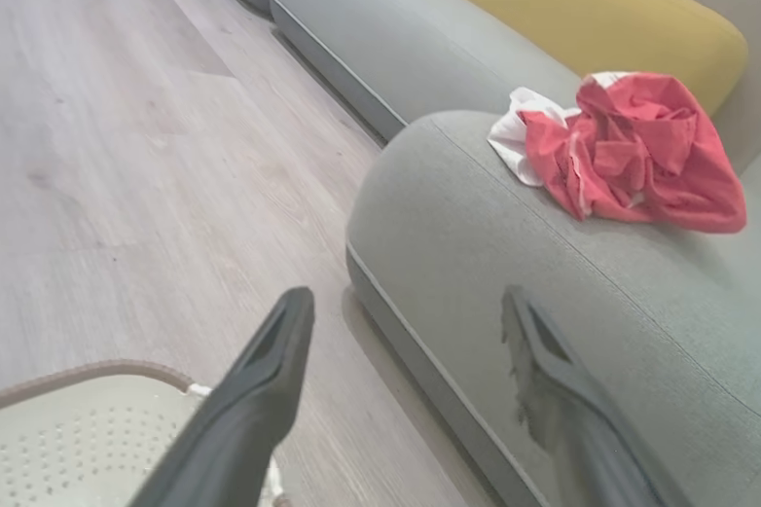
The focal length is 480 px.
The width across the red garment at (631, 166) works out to 20 cm.
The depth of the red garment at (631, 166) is 52 cm.
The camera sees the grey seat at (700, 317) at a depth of 45 cm.
